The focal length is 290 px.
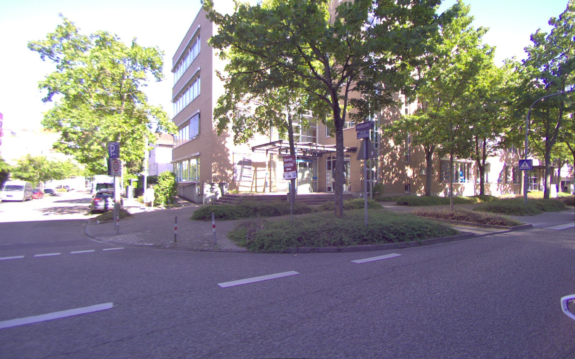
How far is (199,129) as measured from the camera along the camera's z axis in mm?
26077

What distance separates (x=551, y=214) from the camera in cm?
1499

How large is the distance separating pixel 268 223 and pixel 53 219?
12.4 meters

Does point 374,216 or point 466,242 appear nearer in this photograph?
point 466,242

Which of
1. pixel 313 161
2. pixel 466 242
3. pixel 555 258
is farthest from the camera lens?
pixel 313 161

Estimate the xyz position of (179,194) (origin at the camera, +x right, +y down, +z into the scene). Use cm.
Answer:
(-964, 103, 2585)

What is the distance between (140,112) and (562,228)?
1908 centimetres

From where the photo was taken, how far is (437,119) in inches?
506

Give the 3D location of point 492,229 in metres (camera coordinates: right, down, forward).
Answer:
(7.00, 1.60, 10.15)

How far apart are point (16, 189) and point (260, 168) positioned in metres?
31.1

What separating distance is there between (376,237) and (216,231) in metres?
5.02

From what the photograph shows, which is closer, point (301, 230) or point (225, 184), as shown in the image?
point (301, 230)

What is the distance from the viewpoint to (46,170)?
54014mm

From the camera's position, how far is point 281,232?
7818 millimetres

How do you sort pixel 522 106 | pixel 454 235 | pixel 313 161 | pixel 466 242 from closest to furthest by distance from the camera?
1. pixel 466 242
2. pixel 454 235
3. pixel 522 106
4. pixel 313 161

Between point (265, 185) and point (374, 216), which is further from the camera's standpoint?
point (265, 185)

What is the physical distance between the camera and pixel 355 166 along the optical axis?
23.8m

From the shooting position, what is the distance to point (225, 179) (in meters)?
24.2

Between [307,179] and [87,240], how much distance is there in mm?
18679

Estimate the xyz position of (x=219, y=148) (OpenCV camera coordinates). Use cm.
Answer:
(-572, -257, 2387)

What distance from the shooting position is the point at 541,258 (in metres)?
6.23

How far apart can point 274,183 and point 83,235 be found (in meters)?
16.9

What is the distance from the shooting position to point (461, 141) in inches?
500
